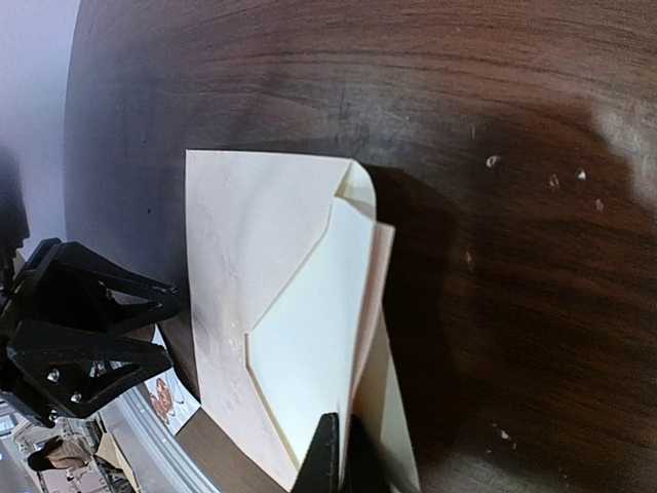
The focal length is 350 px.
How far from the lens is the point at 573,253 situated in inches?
2.59

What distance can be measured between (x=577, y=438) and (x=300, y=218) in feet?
0.355

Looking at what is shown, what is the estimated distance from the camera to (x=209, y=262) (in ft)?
0.520

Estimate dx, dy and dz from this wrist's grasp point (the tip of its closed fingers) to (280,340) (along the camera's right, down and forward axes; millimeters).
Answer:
(-22, -17, 39)

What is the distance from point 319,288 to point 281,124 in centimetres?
5.8

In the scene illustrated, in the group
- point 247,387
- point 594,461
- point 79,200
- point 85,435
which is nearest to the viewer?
point 594,461

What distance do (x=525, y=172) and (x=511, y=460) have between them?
81 mm

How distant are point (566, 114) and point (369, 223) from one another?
59 millimetres

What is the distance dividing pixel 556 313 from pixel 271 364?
109 mm

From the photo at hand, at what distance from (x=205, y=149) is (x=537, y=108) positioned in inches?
5.32

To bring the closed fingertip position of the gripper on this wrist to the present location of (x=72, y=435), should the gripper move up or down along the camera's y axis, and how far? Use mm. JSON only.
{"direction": "down", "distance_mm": 696}

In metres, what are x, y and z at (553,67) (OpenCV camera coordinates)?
(0.050, -0.040, 0.061)

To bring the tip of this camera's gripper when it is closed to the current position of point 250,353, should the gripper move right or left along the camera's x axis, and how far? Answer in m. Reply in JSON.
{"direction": "left", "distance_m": 0.038}

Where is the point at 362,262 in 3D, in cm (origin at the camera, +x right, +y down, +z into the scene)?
(0.8, 0.5, 9.8)

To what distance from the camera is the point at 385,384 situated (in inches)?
3.67

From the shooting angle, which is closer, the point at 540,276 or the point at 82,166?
the point at 540,276

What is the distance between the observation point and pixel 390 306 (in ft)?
0.326

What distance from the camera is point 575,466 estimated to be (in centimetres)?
6.7

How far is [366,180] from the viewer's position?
0.097m

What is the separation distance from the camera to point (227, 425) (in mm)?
183

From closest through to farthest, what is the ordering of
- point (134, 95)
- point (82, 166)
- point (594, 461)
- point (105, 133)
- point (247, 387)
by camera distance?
1. point (594, 461)
2. point (247, 387)
3. point (134, 95)
4. point (105, 133)
5. point (82, 166)

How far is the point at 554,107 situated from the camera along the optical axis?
6.3cm

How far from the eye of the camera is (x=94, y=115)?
0.940 ft

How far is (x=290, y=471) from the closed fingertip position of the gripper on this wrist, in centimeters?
8.7

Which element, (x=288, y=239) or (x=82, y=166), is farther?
(x=82, y=166)

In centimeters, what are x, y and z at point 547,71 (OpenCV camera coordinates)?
(4.9, -3.9, 6.2)

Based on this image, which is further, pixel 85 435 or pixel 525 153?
pixel 85 435
